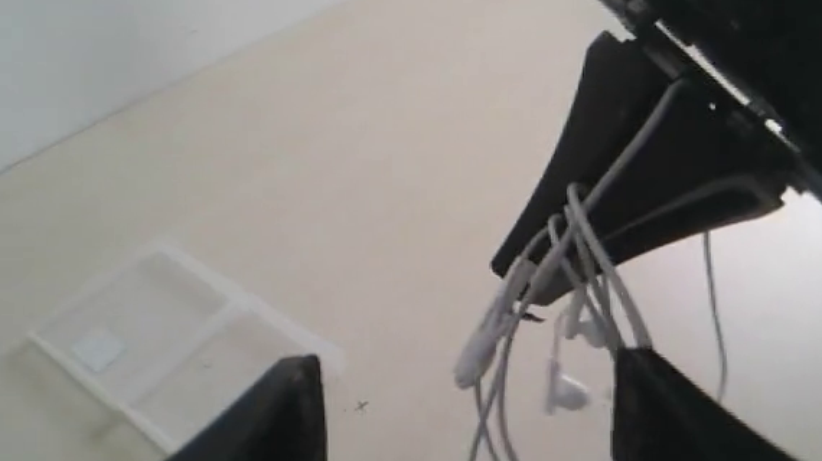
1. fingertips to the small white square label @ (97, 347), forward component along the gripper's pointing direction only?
Around 32.2 centimetres.
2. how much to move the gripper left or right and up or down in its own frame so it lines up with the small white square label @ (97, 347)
Left by 24.6 centimetres; down by 18.3 centimetres.
